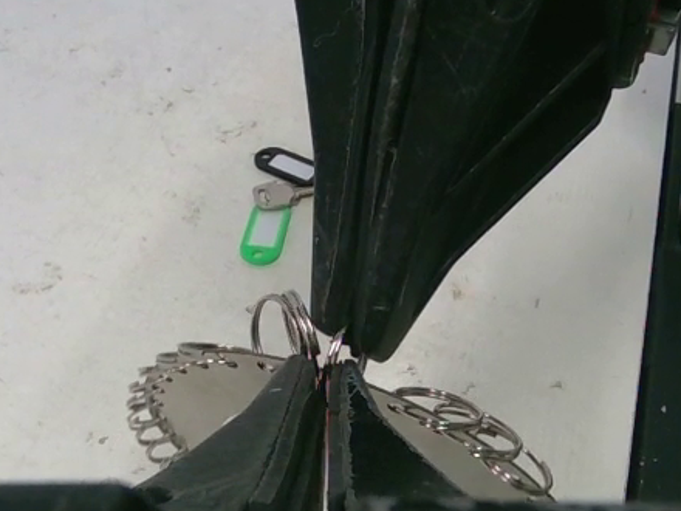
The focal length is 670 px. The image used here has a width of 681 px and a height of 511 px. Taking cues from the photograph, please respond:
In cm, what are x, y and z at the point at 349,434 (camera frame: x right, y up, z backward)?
(0.1, -2.6, -9.6)

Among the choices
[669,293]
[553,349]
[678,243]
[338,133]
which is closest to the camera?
[338,133]

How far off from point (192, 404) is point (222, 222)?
11.8 centimetres

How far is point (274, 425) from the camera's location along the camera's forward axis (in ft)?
0.329

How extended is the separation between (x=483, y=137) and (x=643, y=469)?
0.233 meters

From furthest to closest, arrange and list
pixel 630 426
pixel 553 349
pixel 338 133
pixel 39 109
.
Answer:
1. pixel 39 109
2. pixel 553 349
3. pixel 630 426
4. pixel 338 133

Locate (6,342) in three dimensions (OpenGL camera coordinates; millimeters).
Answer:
(-162, -43, -323)

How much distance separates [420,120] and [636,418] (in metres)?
0.259

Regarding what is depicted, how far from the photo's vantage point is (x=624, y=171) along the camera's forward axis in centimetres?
43.0

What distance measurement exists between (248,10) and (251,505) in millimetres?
519

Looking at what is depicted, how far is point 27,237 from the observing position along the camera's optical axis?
1.212ft

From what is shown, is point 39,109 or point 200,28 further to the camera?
point 200,28

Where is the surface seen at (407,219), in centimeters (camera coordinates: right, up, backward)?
(1.2, 0.6, -12.3)

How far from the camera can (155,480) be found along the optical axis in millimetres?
80

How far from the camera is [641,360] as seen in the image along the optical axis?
0.333 meters

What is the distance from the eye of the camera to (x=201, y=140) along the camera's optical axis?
42.9 cm

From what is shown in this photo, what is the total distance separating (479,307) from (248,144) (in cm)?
18.0

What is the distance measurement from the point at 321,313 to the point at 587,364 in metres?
0.229

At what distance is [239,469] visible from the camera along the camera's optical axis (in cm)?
8.3

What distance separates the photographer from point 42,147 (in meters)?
0.418

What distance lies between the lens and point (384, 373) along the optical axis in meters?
0.321

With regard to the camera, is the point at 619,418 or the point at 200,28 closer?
the point at 619,418

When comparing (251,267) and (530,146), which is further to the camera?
(251,267)
